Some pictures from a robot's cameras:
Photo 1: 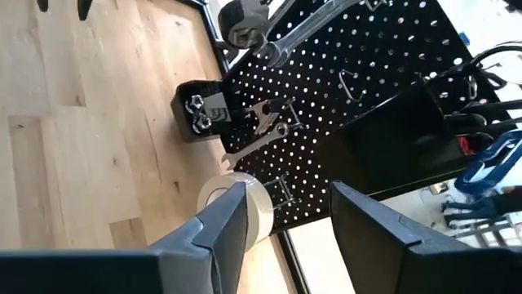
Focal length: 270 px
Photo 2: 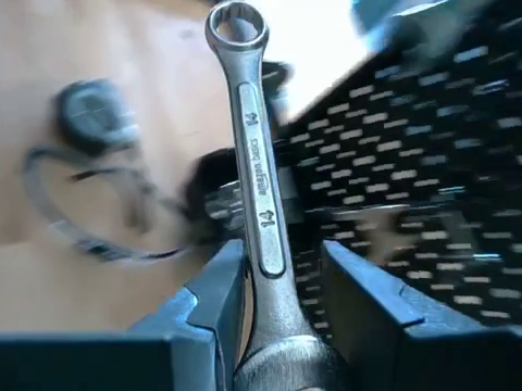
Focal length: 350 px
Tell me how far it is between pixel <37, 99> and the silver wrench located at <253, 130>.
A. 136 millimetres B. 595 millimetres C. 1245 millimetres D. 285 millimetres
D.
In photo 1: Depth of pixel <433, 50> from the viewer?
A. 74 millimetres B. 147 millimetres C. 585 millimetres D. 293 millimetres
D.
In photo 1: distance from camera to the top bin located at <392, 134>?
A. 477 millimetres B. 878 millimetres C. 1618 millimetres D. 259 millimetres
D.
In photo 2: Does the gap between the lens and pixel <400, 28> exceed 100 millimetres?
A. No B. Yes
B.
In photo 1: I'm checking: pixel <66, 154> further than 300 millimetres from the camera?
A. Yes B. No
A.
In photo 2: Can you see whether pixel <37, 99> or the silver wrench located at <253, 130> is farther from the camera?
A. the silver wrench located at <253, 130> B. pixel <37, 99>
B.
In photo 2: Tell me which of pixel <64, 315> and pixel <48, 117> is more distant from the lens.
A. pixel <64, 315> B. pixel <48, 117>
B.
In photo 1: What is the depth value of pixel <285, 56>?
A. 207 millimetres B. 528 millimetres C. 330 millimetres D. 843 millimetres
C.
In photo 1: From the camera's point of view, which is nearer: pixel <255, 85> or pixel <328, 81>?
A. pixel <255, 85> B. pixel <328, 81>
B.
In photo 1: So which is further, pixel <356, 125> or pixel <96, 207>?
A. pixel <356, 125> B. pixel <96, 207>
B.
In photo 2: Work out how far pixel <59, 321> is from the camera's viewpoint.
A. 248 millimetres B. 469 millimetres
A.
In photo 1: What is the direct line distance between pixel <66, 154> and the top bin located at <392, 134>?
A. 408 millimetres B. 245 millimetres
A.
